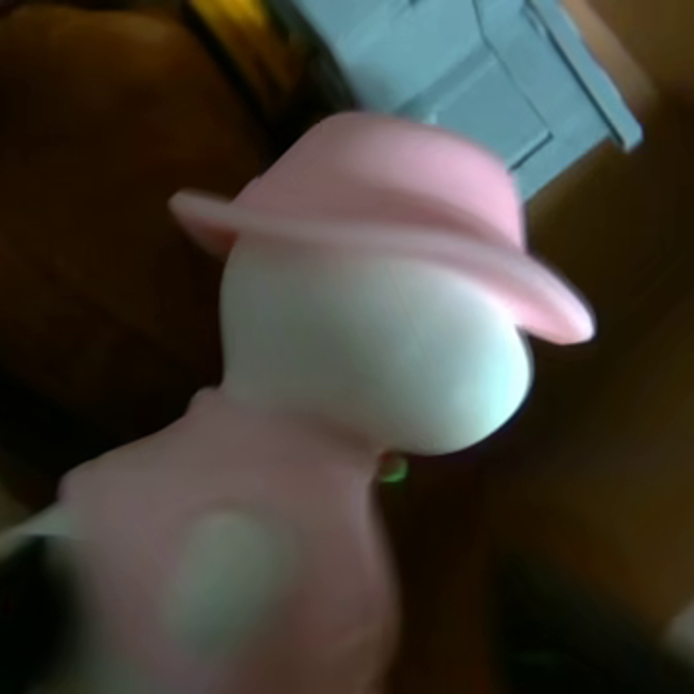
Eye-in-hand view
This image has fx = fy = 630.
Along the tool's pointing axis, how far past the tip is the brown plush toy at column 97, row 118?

Still 5.2 centimetres.

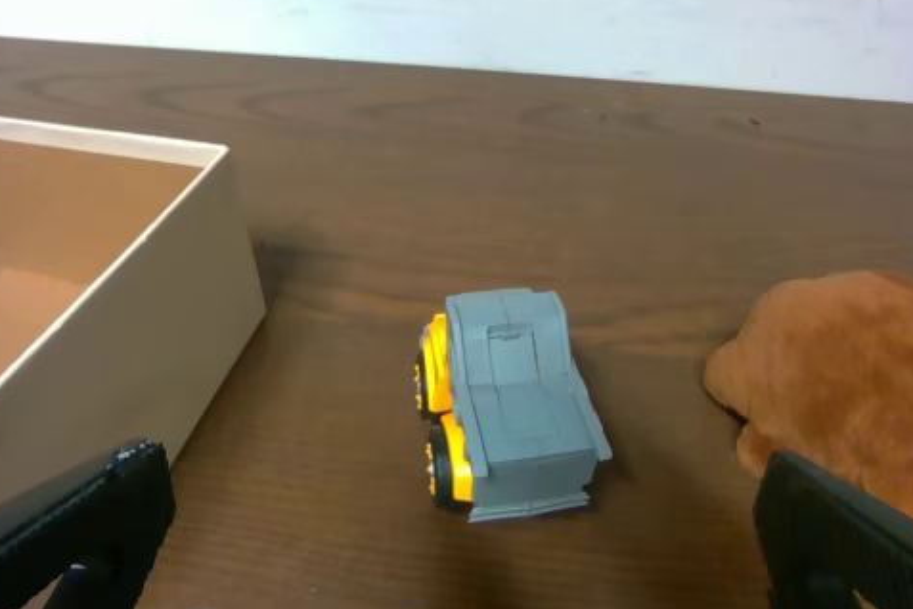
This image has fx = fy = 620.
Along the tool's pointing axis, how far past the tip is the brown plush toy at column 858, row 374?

Still 11.8 centimetres.

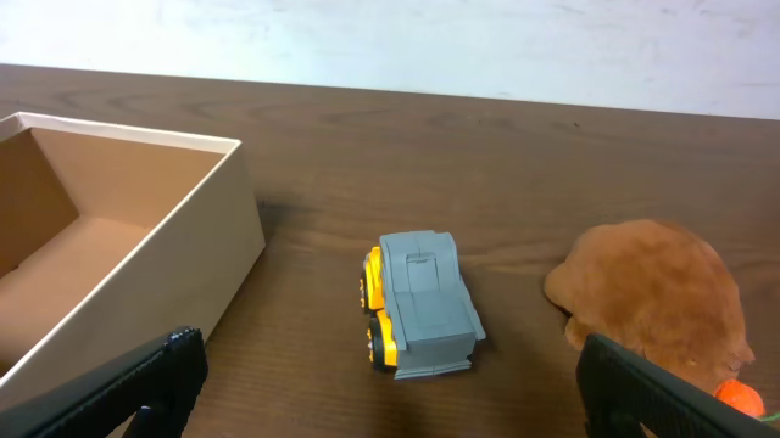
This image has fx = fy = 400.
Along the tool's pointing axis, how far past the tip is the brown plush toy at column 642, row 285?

Still 11.8 centimetres.

